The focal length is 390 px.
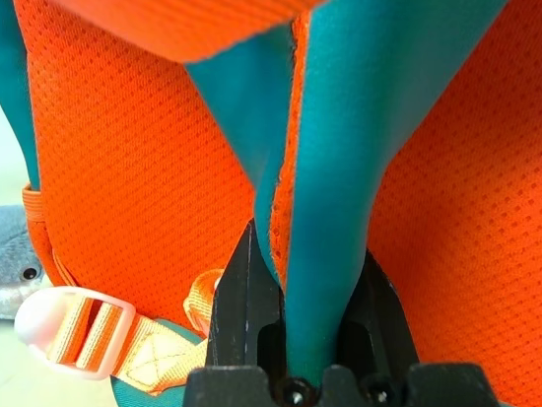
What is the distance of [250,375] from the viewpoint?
6.3cm

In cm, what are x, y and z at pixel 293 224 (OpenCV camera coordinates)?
(0.4, 0.4, 6.9)

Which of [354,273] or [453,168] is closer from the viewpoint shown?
[354,273]

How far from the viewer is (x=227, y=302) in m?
0.082

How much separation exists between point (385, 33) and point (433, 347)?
0.363 feet

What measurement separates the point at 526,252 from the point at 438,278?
0.026 metres

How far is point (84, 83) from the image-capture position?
122 millimetres

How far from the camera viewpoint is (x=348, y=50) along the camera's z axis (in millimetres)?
54

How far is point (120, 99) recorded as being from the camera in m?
0.122

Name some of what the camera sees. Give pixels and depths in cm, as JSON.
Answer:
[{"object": "teal strap", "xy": [333, 162], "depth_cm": 6.2}, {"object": "orange strap buckle", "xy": [71, 325], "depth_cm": 14.8}]

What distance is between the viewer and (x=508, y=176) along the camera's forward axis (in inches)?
4.43

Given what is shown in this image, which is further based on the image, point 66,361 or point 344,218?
point 66,361

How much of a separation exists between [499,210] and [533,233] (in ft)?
0.039

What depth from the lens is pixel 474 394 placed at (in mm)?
61

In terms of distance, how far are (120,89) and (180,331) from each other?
91 mm

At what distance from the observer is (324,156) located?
0.202ft

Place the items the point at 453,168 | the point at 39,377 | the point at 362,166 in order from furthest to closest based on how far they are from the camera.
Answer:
the point at 39,377
the point at 453,168
the point at 362,166

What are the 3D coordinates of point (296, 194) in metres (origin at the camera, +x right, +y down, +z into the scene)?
(0.004, -0.001, 0.066)
